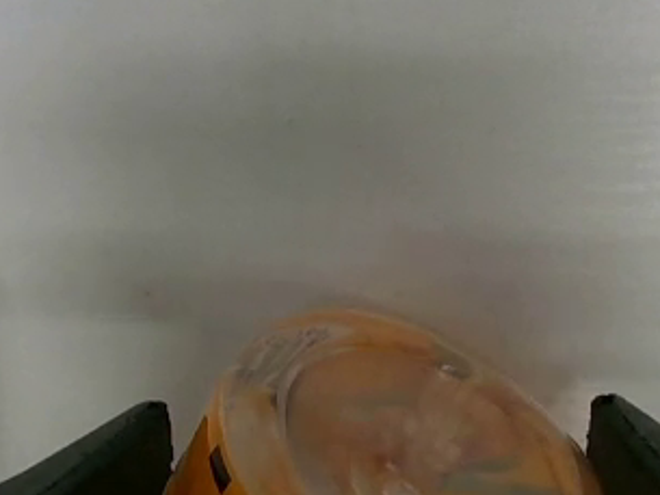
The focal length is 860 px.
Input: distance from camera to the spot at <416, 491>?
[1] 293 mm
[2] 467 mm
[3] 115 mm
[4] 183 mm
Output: [3] 115 mm
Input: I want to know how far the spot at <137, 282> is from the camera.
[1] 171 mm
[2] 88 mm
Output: [1] 171 mm
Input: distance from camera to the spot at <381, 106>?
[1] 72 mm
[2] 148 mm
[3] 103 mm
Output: [2] 148 mm
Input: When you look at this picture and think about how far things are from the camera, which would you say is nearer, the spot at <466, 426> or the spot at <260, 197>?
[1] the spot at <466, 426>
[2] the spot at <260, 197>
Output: [1] the spot at <466, 426>
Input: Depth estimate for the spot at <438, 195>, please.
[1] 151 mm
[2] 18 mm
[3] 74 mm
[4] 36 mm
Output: [1] 151 mm
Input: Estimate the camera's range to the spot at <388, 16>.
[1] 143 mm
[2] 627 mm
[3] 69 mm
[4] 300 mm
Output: [1] 143 mm
